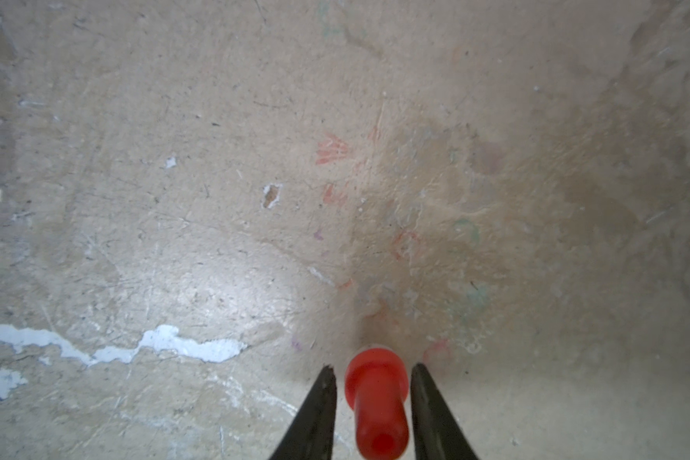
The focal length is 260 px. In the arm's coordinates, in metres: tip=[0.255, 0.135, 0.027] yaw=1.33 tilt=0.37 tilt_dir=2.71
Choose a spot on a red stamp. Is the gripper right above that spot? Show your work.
Red stamp: pixel (375, 386)
Spot straight below the gripper: (373, 380)
Gap right in the image ≈ 0.000 m
Gap up in the image ≈ -0.002 m
Image right, in the arm's axes = (cos(yaw), sin(yaw)) = (cos(1.33), sin(1.33)) = (0.238, 0.971)
Image up, in the arm's axes = (-sin(yaw), cos(yaw)) = (-0.971, 0.238)
Move = gap right × image right + gap up × image up = 0.000 × (0.238, 0.971) + (-0.002) × (-0.971, 0.238) = (0.002, 0.000) m
Goal = tip + move = (0.255, 0.135) + (0.002, 0.000) = (0.257, 0.135) m
Length of the move = √(0.002² + 0.000²) = 0.002 m
Lined up (within 0.02 m)? 0.002 < 0.02, so yes
